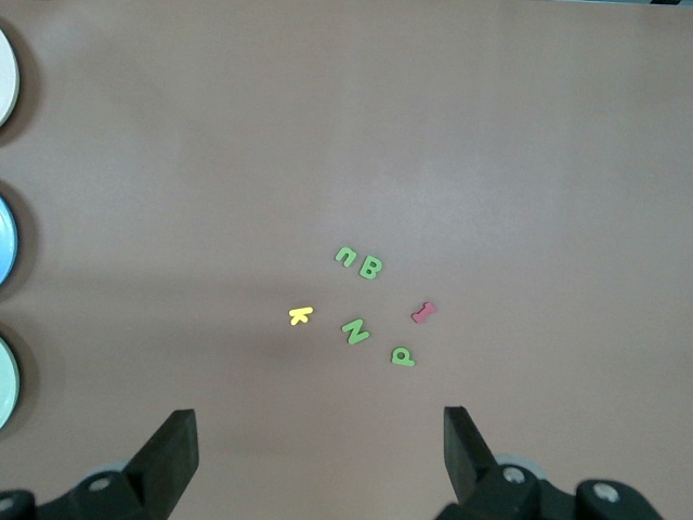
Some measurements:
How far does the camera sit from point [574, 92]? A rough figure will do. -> 58 centimeters
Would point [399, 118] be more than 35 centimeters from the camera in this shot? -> yes
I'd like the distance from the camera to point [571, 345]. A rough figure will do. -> 60 centimeters
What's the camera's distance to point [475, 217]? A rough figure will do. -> 59 centimeters
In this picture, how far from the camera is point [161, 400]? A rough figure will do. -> 62 centimeters
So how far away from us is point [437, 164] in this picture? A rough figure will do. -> 59 centimeters
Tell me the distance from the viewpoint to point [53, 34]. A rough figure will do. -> 60 centimeters
